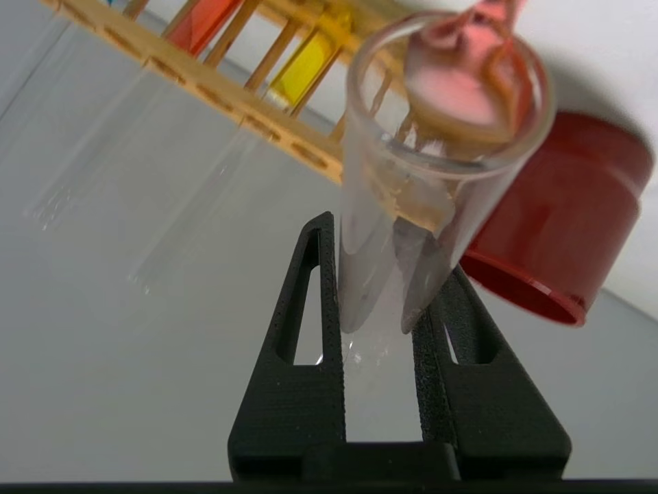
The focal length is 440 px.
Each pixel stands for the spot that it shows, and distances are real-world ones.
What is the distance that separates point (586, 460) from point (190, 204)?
1.501 ft

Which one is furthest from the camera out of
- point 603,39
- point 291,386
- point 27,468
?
point 27,468

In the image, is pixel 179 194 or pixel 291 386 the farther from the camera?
pixel 179 194

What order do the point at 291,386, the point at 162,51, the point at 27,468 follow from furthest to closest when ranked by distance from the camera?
the point at 27,468 → the point at 162,51 → the point at 291,386

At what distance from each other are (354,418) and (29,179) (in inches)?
15.39

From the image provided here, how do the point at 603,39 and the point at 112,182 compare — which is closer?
the point at 603,39

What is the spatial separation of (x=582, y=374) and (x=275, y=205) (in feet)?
1.124

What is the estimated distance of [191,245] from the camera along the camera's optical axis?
1.400ft

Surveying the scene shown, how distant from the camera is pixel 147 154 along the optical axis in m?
0.431

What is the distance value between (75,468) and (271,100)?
405mm

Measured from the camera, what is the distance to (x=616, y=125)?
0.209m

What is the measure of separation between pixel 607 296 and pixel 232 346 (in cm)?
37.1

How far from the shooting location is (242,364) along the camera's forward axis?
42.3 cm

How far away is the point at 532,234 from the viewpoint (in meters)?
0.206

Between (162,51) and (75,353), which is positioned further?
(75,353)

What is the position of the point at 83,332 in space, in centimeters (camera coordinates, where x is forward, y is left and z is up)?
(42.5, 23.6, -8.2)

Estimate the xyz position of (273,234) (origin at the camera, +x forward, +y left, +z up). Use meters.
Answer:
(0.428, 0.054, 0.012)

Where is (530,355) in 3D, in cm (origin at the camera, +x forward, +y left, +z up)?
(42.8, -19.6, -10.5)

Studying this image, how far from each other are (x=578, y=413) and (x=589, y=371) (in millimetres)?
42

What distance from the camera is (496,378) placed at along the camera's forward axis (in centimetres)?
7.7

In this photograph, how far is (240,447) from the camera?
68mm

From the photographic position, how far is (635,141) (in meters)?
0.208

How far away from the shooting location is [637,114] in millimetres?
197
